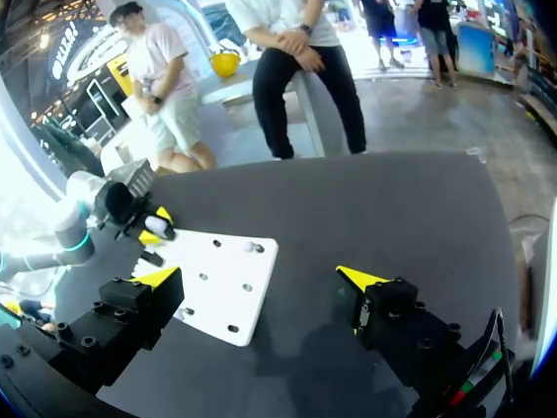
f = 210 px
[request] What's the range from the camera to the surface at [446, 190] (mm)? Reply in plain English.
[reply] The surface at [446, 190] has a depth from the camera of 243 mm.
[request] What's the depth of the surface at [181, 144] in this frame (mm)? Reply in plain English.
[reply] The surface at [181, 144] sits 1179 mm from the camera.
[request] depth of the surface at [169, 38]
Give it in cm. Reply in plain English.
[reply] The surface at [169, 38] is at a depth of 72.4 cm.
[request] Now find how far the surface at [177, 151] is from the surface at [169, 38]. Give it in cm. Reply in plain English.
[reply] The surface at [169, 38] and the surface at [177, 151] are 77.4 cm apart.
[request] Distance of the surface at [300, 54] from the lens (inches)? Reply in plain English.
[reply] The camera sees the surface at [300, 54] at a depth of 27.1 in.
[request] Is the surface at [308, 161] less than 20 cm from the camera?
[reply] no
